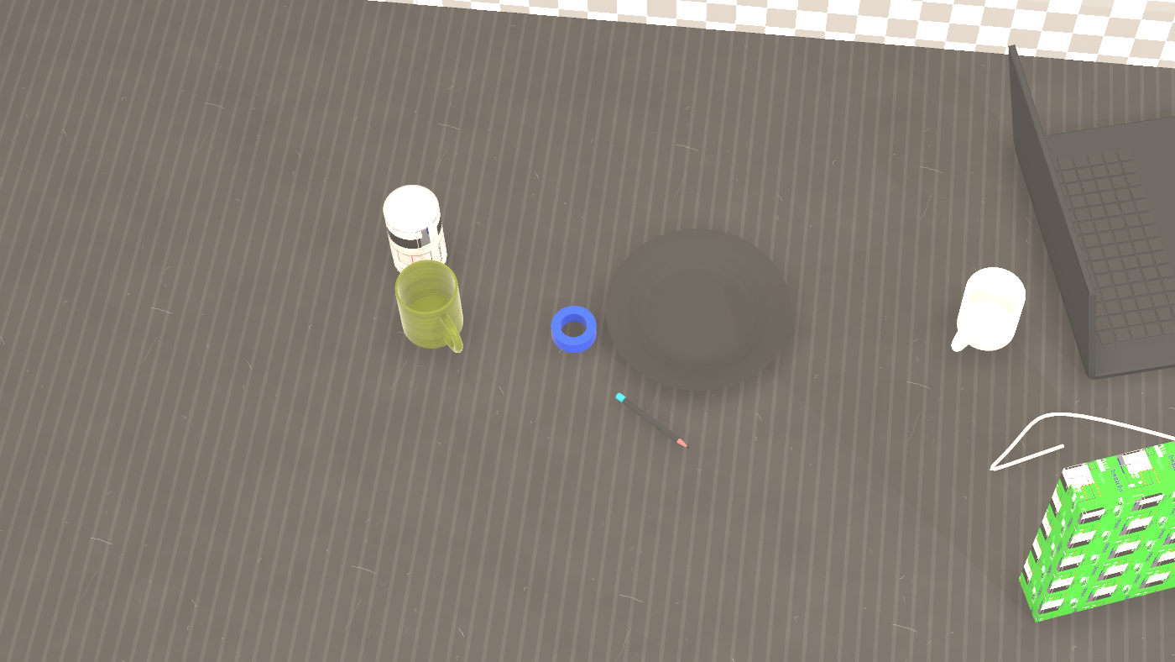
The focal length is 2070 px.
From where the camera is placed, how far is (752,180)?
8.508 feet

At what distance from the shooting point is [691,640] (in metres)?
2.300

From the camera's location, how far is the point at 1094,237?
8.281 ft

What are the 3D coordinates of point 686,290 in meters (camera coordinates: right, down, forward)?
(0.121, -0.049, 2.514)

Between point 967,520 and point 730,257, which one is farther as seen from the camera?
point 730,257

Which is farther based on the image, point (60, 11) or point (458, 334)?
point (60, 11)

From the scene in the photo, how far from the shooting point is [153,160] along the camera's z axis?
2633mm

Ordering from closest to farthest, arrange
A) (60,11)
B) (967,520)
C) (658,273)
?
(967,520) → (658,273) → (60,11)

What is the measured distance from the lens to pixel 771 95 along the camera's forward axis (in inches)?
104.54

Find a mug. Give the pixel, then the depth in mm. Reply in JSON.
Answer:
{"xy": [989, 310], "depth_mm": 2489}

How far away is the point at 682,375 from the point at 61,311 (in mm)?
763

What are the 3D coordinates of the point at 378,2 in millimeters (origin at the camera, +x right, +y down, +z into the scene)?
(-277, -435, 2745)

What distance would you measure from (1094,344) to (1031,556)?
0.271 metres

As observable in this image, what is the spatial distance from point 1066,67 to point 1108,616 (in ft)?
2.461

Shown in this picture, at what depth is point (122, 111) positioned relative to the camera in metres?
2.671

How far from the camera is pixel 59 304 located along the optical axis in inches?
99.72

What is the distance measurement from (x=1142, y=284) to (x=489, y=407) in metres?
0.798

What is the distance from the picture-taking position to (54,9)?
2754mm
